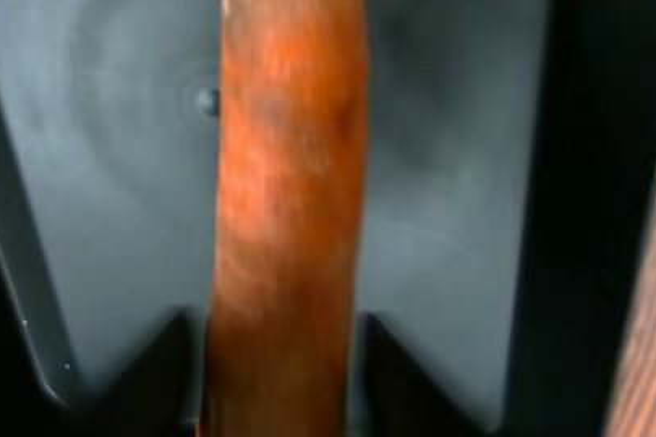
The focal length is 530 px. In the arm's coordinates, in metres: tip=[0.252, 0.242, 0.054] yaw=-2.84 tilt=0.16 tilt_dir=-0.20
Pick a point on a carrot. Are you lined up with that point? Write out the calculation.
Carrot: at (289, 330)
Where the gripper would land: (273, 333)
Gap right in the picture ≈ 0.005 m
Gap up in the picture ≈ 0.015 m
Picture right, in the arm's axes = (cos(yaw), sin(yaw)) = (cos(-2.84), sin(-2.84)) = (-0.955, -0.297)
Picture up, in the arm's axes = (-sin(yaw), cos(yaw)) = (0.297, -0.955)
Move = gap right × picture right + gap up × picture up = 0.005 × (-0.955, -0.297) + 0.015 × (0.297, -0.955) = (0.000, -0.016) m
Goal = tip + move = (0.252, 0.242) + (0.000, -0.016) = (0.252, 0.226) m
Length of the move = √(0.000² + (-0.016)²) = 0.016 m
Lined up (within 0.02 m)? 0.016 < 0.02, so yes
